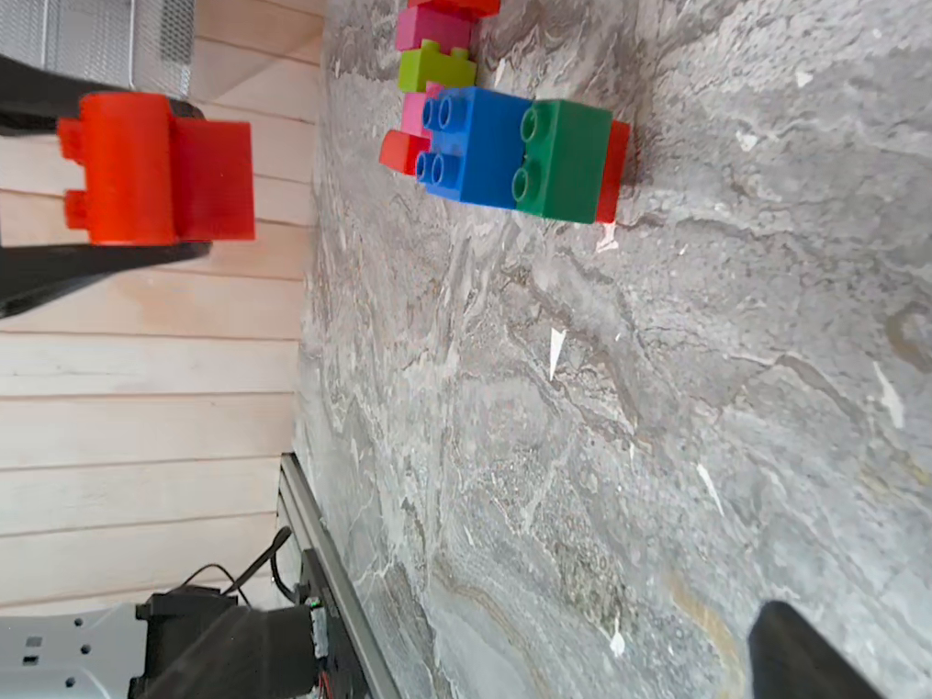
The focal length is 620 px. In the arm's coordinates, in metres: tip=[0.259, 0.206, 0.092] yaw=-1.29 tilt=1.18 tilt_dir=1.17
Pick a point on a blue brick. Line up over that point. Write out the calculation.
Blue brick: at (470, 165)
Going straight down, the gripper lands at: (854, 573)
Gap right in the picture ≈ -0.074 m
Gap up in the picture ≈ 0.098 m
Picture right, in the arm's axes = (cos(yaw), sin(yaw)) = (cos(-1.29), sin(-1.29)) = (0.277, -0.961)
Picture up, in the arm's axes = (-sin(yaw), cos(yaw)) = (0.961, 0.277)
Move = gap right × picture right + gap up × picture up = -0.074 × (0.277, -0.961) + 0.098 × (0.961, 0.277) = (0.074, 0.098) m
Goal = tip + move = (0.259, 0.206) + (0.074, 0.098) = (0.333, 0.304) m
Length of the move = √(0.074² + 0.098²) = 0.123 m
Lined up before moving (within 0.02 m)? 0.123 ≥ 0.02, so no
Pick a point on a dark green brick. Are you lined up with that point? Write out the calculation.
Dark green brick: at (556, 185)
Going straight down, the gripper lands at: (854, 573)
Gap right in the picture ≈ -0.059 m
Gap up in the picture ≈ 0.092 m
Picture right, in the arm's axes = (cos(yaw), sin(yaw)) = (cos(-1.29), sin(-1.29)) = (0.277, -0.961)
Picture up, in the arm's axes = (-sin(yaw), cos(yaw)) = (0.961, 0.277)
Move = gap right × picture right + gap up × picture up = -0.059 × (0.277, -0.961) + 0.092 × (0.961, 0.277) = (0.072, 0.082) m
Goal = tip + move = (0.259, 0.206) + (0.072, 0.082) = (0.331, 0.288) m
Length of the move = √(0.072² + 0.082²) = 0.109 m
Lined up (within 0.02 m)? 0.109 ≥ 0.02, so no
